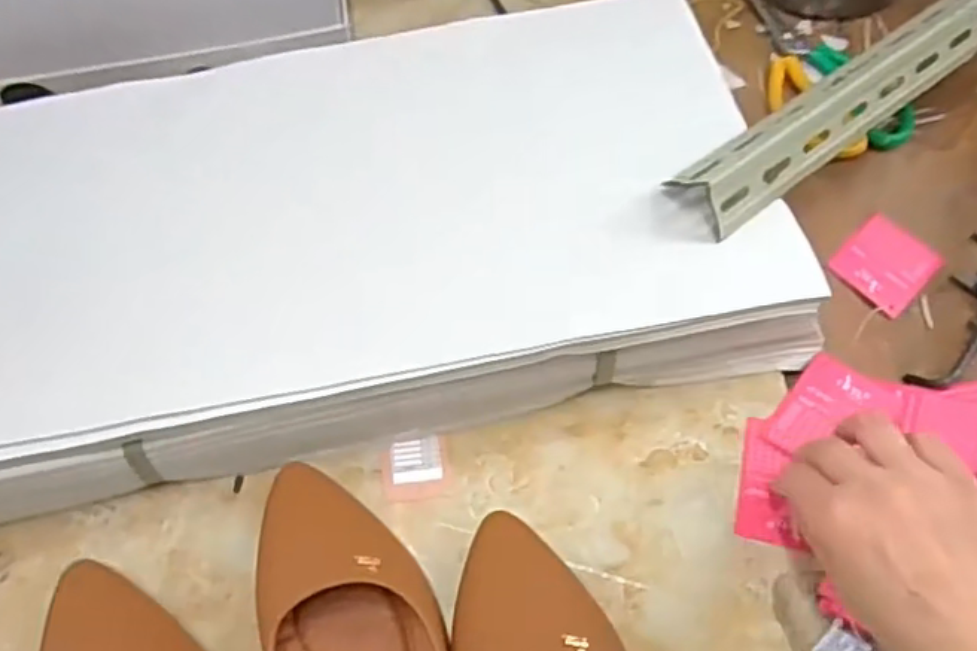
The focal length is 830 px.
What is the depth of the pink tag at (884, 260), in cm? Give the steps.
Edges: (849, 235), (920, 295)
Real size ≈ 6.2 cm
Apparent size = √((920 - 849)² + (295 - 235)²) = 93 px
Depth = focal length × real size / apparent size = 830 × 6.2 / 93 = 55.3 cm
